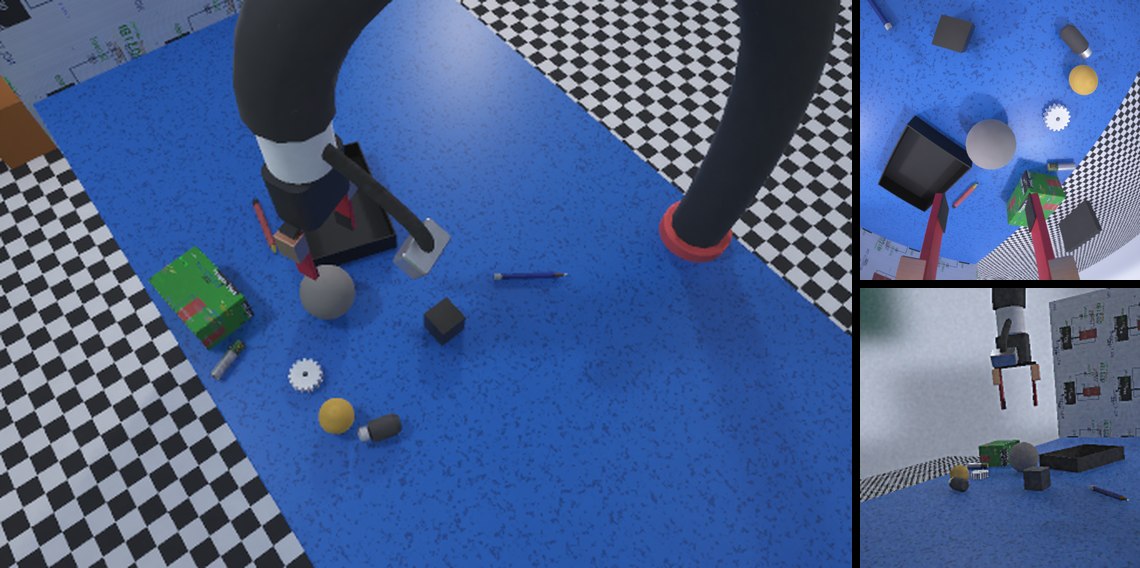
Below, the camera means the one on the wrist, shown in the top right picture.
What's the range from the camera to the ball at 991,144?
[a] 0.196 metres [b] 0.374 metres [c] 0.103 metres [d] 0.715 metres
a
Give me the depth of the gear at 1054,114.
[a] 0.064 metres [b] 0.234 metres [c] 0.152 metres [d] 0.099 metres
b
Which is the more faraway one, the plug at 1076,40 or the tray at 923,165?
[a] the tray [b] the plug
a
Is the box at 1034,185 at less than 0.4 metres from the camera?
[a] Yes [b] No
a
